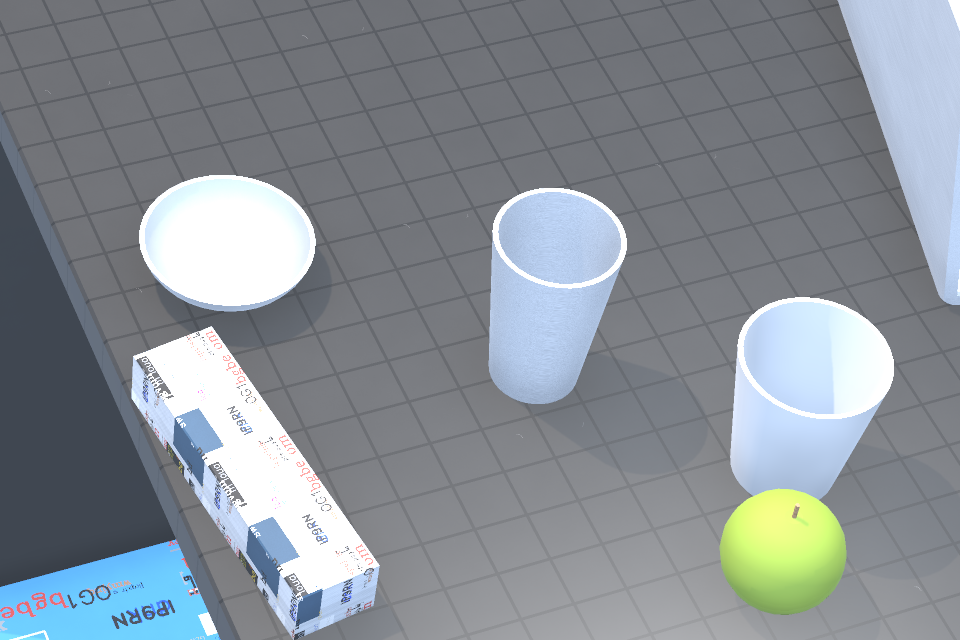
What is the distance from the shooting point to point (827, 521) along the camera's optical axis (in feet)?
5.261

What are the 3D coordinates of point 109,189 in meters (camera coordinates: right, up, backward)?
(-0.217, 0.076, -1.777)

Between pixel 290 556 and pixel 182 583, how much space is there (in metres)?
1.157

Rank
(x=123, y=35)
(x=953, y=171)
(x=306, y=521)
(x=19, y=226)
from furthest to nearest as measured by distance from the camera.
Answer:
1. (x=19, y=226)
2. (x=123, y=35)
3. (x=953, y=171)
4. (x=306, y=521)

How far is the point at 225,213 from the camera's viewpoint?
69.40 inches

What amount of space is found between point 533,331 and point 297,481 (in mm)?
156

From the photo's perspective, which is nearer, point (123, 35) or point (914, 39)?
point (914, 39)

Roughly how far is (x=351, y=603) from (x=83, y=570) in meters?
1.159

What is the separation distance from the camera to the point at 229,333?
1.716 m

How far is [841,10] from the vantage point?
1.948 meters

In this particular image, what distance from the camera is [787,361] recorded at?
1.683 metres

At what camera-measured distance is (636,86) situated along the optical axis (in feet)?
6.182

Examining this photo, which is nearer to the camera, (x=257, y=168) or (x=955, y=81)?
(x=955, y=81)

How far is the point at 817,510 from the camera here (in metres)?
1.605

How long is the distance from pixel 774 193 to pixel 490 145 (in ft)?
0.572

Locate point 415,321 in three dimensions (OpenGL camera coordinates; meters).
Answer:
(-0.037, -0.001, -1.738)

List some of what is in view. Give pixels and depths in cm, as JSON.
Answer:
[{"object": "cup", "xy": [805, 376], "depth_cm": 169.0}, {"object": "box", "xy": [254, 483], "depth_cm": 160.1}]

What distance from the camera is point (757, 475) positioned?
5.463ft
